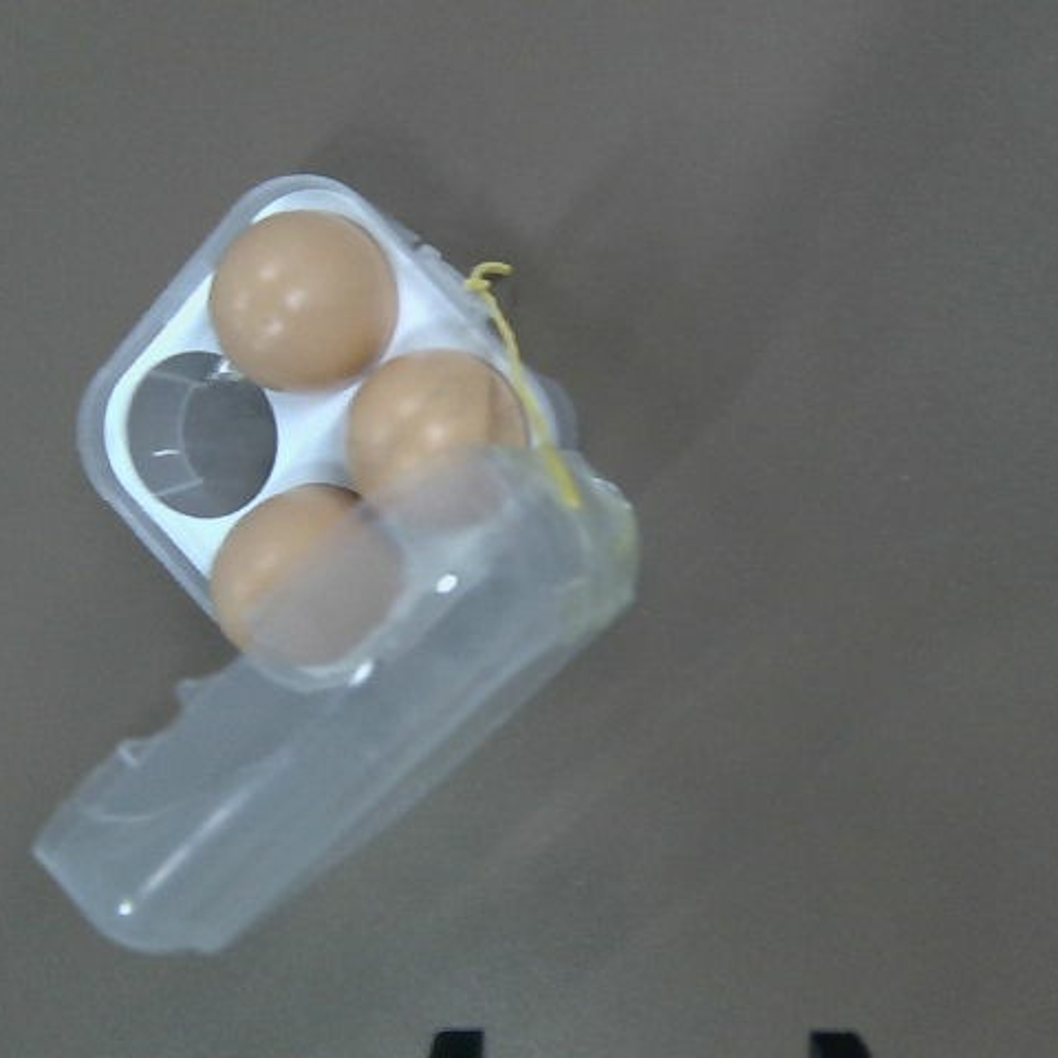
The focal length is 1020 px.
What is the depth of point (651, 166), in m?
0.255
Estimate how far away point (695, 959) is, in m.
0.275
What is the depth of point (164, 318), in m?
0.253
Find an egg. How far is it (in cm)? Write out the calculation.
Pixel: (303, 298)
Edge pixels: (210, 300), (397, 300)
Size in the image = 397 - 210 = 187 px
Real size ≈ 4.1 cm
Distance = focal length × real size / size in the image = 1020 × 4.1 / 187 = 22.4 cm
